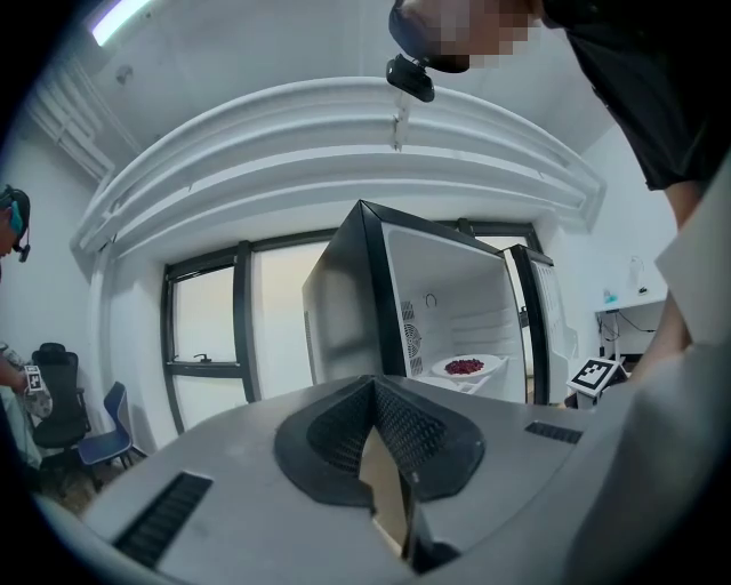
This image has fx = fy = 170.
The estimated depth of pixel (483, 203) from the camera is 102.5 centimetres.
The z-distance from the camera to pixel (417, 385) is 9.2 centimetres.
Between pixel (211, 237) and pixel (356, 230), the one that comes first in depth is pixel (356, 230).
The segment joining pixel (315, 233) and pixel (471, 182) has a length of 116.1 centimetres.
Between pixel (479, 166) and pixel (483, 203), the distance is 26.8 centimetres.
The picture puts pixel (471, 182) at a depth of 99.3 centimetres.
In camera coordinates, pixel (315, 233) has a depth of 113.8 centimetres.
